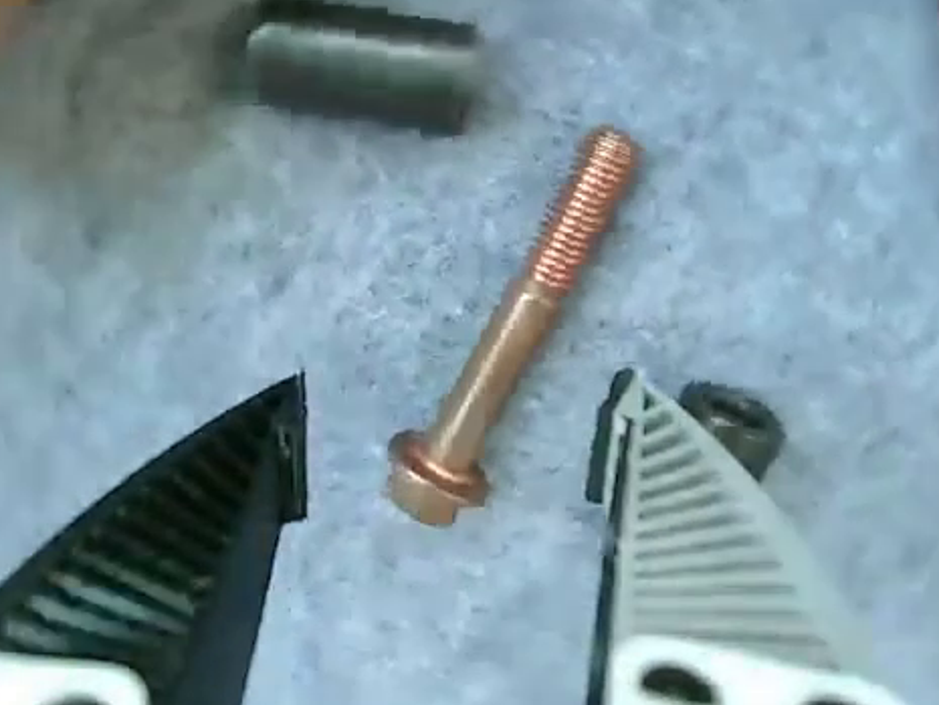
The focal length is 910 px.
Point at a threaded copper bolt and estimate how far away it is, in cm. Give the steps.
Location: (439, 477)
Opposite edges: (416, 519), (593, 129)
Size in pixels = √((593 − 416)² + (519 − 129)²) = 428 px
True size ≈ 7.2 cm
Depth = focal length × true size / size in pixels = 910 × 7.2 / 428 = 15.3 cm
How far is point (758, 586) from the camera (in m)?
0.086
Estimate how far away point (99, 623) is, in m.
0.084
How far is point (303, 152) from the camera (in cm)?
15.0
